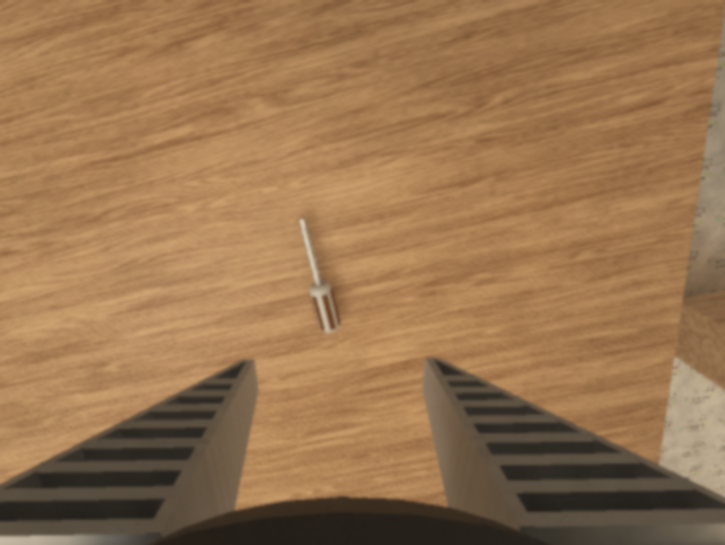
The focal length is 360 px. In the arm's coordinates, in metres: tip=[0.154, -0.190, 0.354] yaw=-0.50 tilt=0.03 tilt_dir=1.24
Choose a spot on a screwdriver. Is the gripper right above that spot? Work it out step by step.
Screwdriver: pixel (319, 288)
Where the gripper would land: (340, 194)
Error right in the picture ≈ -0.025 m
Error up in the picture ≈ -0.099 m
Picture right, in the arm's axes = (cos(yaw), sin(yaw)) = (cos(-0.50), sin(-0.50)) = (0.878, -0.479)
Picture up, in the arm's axes = (-sin(yaw), cos(yaw)) = (0.479, 0.878)
Move = error right * picture right + error up * picture up = -0.025 * (0.878, -0.479) + (-0.099) * (0.479, 0.878) = (-0.069, -0.075) m
Goal = tip + move = (0.154, -0.190) + (-0.069, -0.075) = (0.085, -0.265) m
Length of the move = sqrt((-0.069)^2 + (-0.075)^2) = 0.102 m
Lined up (within 0.02 m)? 0.102 >= 0.02, so no
